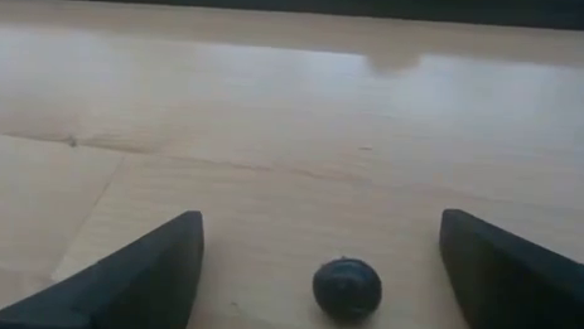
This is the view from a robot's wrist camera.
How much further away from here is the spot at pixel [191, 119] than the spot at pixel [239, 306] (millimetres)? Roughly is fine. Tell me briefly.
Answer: Close to 44 millimeters.
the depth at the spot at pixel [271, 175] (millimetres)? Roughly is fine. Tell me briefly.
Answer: Maybe 127 millimeters.
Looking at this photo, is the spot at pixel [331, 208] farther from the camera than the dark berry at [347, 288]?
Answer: Yes
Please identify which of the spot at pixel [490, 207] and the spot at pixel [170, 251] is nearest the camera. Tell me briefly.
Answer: The spot at pixel [170, 251], it seems.
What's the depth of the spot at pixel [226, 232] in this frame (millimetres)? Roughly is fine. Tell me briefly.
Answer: Approximately 114 millimeters.
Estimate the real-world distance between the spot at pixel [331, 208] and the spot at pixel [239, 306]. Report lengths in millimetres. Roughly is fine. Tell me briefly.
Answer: approx 38 millimeters
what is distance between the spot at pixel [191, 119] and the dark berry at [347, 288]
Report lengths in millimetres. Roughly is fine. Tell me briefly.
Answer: My estimate is 83 millimeters.
